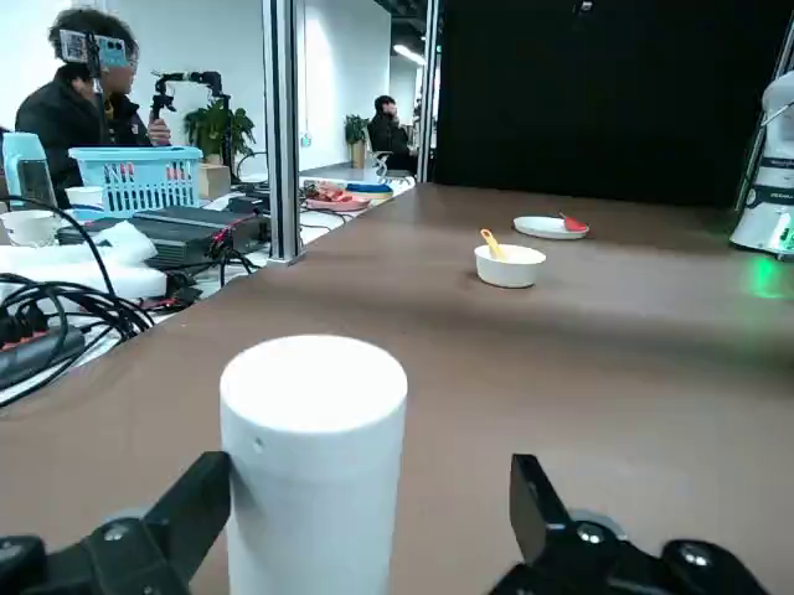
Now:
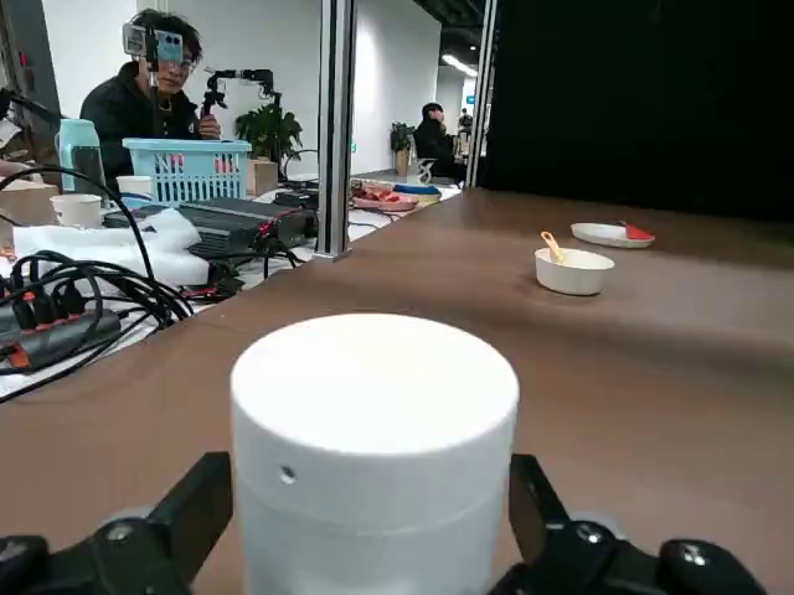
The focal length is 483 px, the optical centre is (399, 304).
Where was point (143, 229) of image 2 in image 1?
[99, 244]
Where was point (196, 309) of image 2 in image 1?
[157, 319]
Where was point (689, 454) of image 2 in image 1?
[594, 424]
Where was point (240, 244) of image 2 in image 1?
[195, 254]
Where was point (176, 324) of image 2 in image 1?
[138, 335]
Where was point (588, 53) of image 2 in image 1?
[527, 52]
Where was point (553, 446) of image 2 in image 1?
[481, 426]
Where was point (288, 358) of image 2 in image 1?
[232, 375]
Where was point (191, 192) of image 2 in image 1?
[144, 201]
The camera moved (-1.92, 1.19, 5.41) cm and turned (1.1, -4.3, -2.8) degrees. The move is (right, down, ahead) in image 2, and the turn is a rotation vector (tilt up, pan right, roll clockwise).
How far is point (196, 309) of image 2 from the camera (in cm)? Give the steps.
Same point in image 1: (157, 319)
Lens distortion: small
Corrected for the turn = (157, 319) rotated by (-1.1, 4.3, 2.8) degrees = (200, 317)
Shift in y = 317 - 309 = 8 px, too small to triangulate
Depth by eye: about 59.2 cm
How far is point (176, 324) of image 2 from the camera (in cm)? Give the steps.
Same point in image 1: (138, 335)
Lens distortion: small
Corrected for the turn = (138, 335) rotated by (-1.1, 4.3, 2.8) degrees = (181, 332)
Shift in y = 332 - 324 = 8 px, too small to triangulate
Depth by eye: about 53.8 cm
